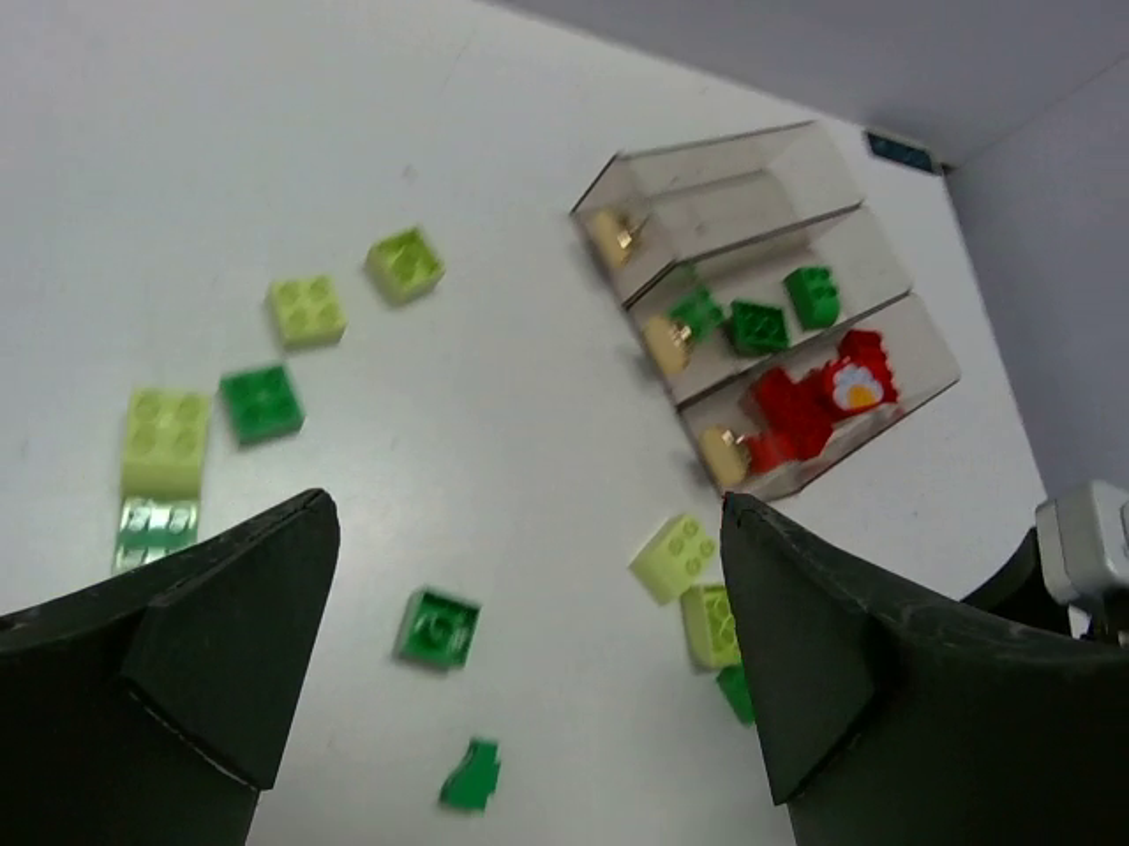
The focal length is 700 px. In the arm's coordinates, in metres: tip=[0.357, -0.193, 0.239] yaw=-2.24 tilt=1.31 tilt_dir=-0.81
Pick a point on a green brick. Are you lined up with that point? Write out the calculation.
Green brick: pixel (406, 268)
Spot straight below the gripper: (324, 621)
Offset right in the image ≈ 0.015 m
Offset up in the image ≈ 0.193 m
Image right, in the arm's axes = (cos(yaw), sin(yaw)) = (cos(-2.24), sin(-2.24)) = (-0.620, -0.784)
Image up, in the arm's axes = (-sin(yaw), cos(yaw)) = (0.784, -0.620)
Move = offset right × image right + offset up × image up = 0.015 × (-0.620, -0.784) + 0.193 × (0.784, -0.620) = (0.142, -0.131) m
New position = tip + move = (0.357, -0.193) + (0.142, -0.131) = (0.499, -0.324) m
Length of the move = √(0.142² + (-0.131)²) = 0.193 m
Lined up (within 0.02 m)? 0.193 ≥ 0.02, so no
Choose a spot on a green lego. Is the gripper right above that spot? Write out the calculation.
Green lego: pixel (260, 400)
Spot straight below the gripper: (324, 621)
Offset right in the image ≈ -0.048 m
Offset up in the image ≈ 0.099 m
Image right, in the arm's axes = (cos(yaw), sin(yaw)) = (cos(-2.24), sin(-2.24)) = (-0.620, -0.784)
Image up, in the arm's axes = (-sin(yaw), cos(yaw)) = (0.784, -0.620)
Move = offset right × image right + offset up × image up = -0.048 × (-0.620, -0.784) + 0.099 × (0.784, -0.620) = (0.107, -0.024) m
New position = tip + move = (0.357, -0.193) + (0.107, -0.024) = (0.464, -0.217) m
Length of the move = √(0.107² + (-0.024)²) = 0.110 m
Lined up (within 0.02 m)? 0.110 ≥ 0.02, so no
